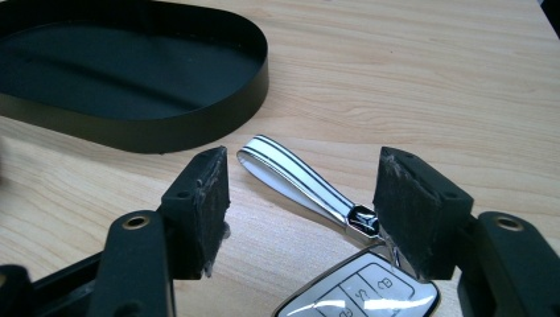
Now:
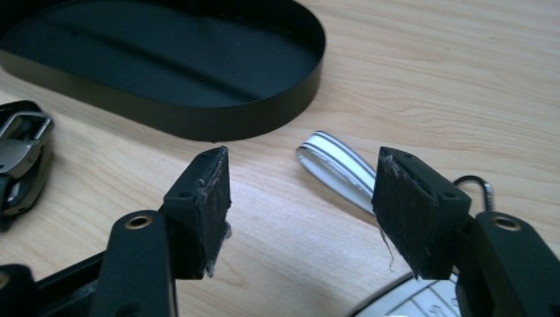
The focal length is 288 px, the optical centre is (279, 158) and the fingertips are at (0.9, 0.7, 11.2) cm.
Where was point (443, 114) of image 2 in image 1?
[384, 111]
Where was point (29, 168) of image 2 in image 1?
out of view
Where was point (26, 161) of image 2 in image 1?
out of view
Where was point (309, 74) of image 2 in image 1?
[252, 79]
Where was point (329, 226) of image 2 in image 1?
[271, 225]
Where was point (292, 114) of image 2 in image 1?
[239, 121]
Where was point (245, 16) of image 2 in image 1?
[198, 33]
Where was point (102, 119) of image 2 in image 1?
[52, 139]
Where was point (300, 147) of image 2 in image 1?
[240, 151]
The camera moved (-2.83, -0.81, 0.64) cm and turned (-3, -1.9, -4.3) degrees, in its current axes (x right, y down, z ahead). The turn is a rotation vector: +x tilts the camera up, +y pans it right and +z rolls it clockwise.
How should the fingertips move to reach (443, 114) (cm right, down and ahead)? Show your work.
In image 1: (384, 111)
Lens distortion: small
Corrected for the turn = (384, 111) rotated by (3, 1.9, 4.3) degrees = (400, 103)
Shift in x = 400 - 443 = -43 px
Pixels from centre = 400 - 279 = 121 px
Depth = (focal length * move right - pixels from centre * move ahead) / shift = (288 * (-2.83) - 121 * 0.64) / (-43) = (-815.04 - 77.44) / (-43) = -892.48 / (-43) = 20.8 cm
Right of the camera = (x - centre x) * depth / focal length = (443 - 279) * 20.8 / 288 = 11.8 cm
Down from the camera = (y - centre y) * depth / focal length = (114 - 158) * 20.8 / 288 = -3.2 cm
From the fingertips = (right, down, depth) - fingertips = (11.8, -3.2, 20.8) - (0.9, 0.7, 11.2) = (10.9, -3.9, 9.6) cm
Between the fingers? no
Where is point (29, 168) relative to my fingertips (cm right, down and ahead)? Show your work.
In image 1: out of view, so can't triangulate
Depth by eye: about 15.1 cm
Right of the camera = (x - centre x) * depth / focal length = (29 - 279) * 15.1 / 288 = -13.1 cm
Down from the camera = (y - centre y) * depth / focal length = (168 - 158) * 15.1 / 288 = 0.5 cm
From the fingertips = (right, down, depth) - fingertips = (-13.1, 0.5, 15.1) - (0.9, 0.7, 11.2) = (-14.0, -0.2, 3.9) cm
Between the fingers? no
